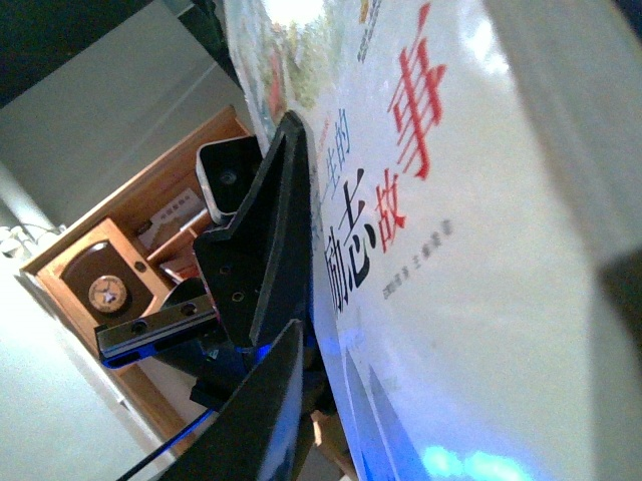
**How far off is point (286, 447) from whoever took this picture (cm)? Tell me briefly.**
The z-distance from the camera to point (286, 447) is 7.6 centimetres.

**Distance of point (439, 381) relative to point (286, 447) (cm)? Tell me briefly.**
The 3D distance between point (286, 447) and point (439, 381) comes to 3.2 centimetres.

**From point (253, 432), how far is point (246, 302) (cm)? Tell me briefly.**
Between point (253, 432) and point (246, 302), the distance is 11.0 centimetres.

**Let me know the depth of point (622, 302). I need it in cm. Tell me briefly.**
The z-distance from the camera to point (622, 302) is 4.5 centimetres.

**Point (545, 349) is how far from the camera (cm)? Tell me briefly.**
The picture puts point (545, 349) at a depth of 5.0 centimetres.

